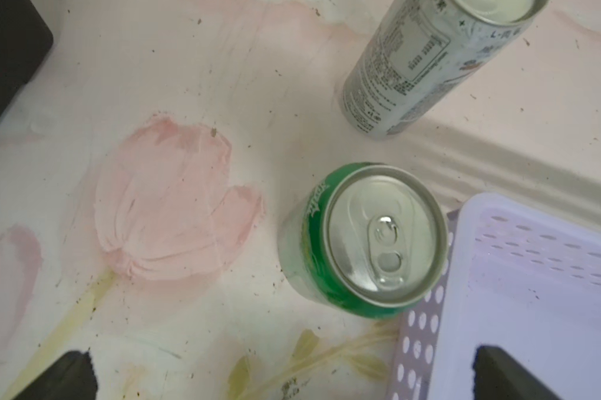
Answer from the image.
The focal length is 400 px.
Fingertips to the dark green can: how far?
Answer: The gap between the jaw tips and the dark green can is about 8 centimetres.
